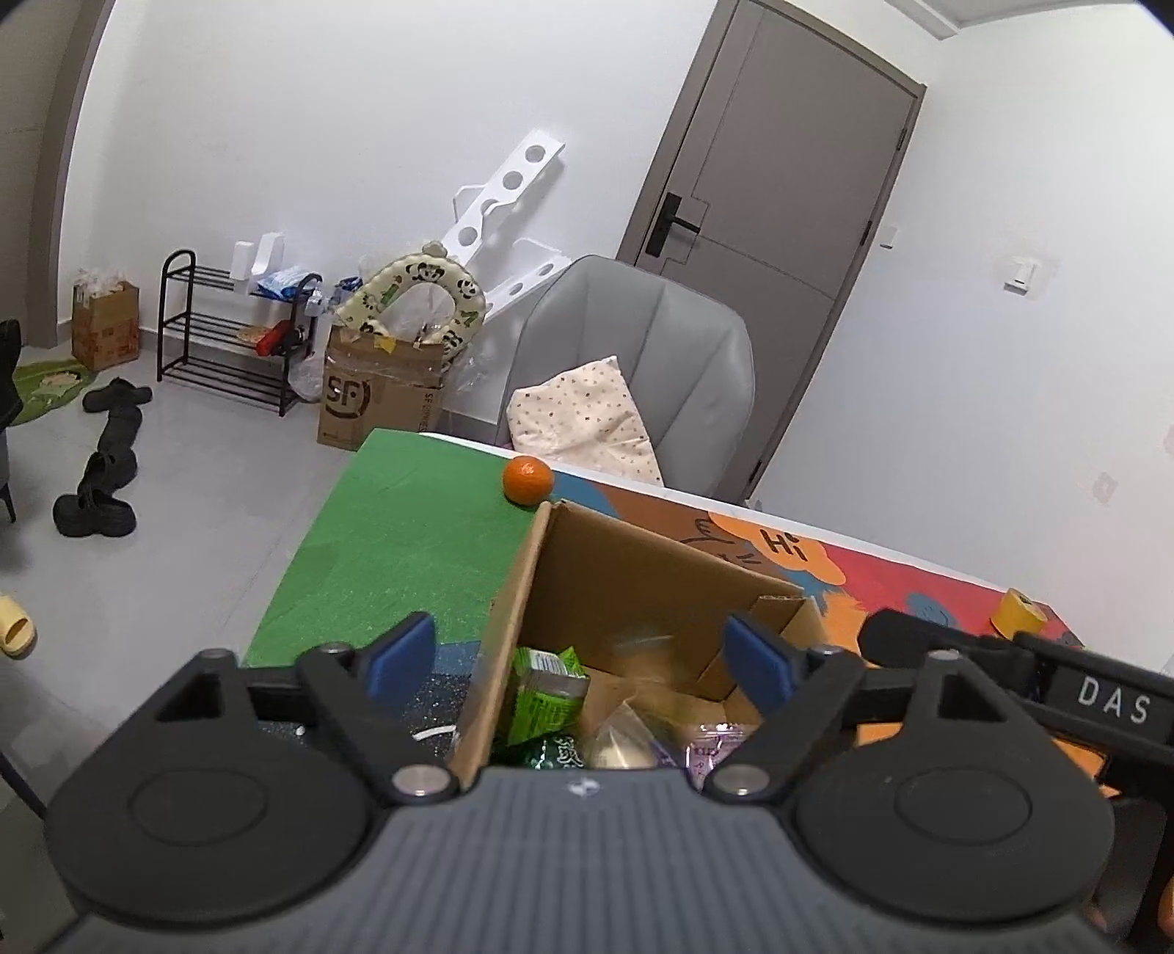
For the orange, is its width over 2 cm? Yes.
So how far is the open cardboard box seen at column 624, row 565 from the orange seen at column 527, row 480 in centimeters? 18.3 cm.
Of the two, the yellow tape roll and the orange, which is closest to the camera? The orange.
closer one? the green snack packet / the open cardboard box The green snack packet.
